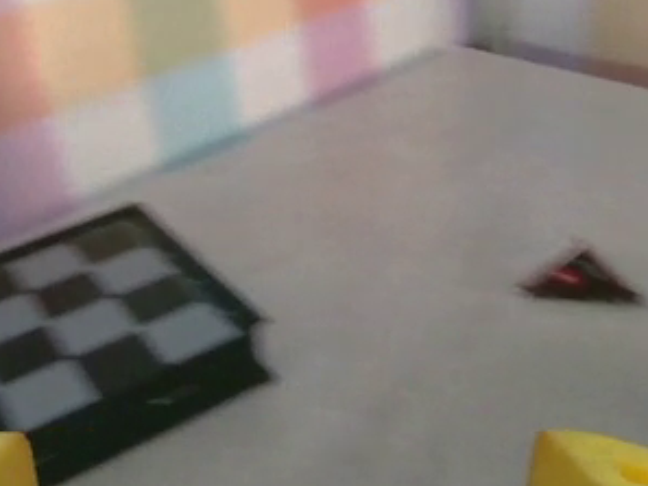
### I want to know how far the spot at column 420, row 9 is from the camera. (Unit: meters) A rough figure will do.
0.91

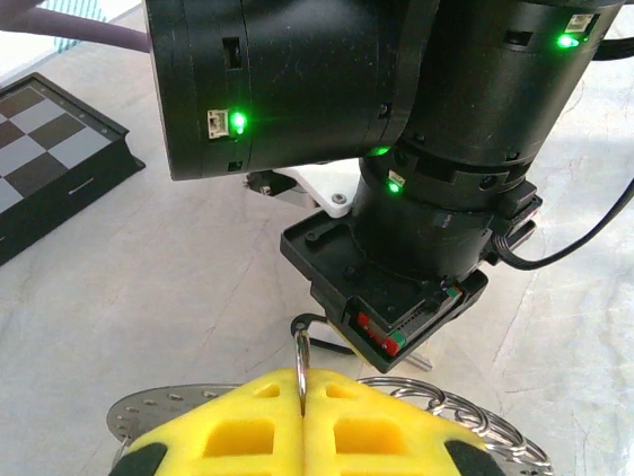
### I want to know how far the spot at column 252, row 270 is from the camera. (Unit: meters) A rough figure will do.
0.32

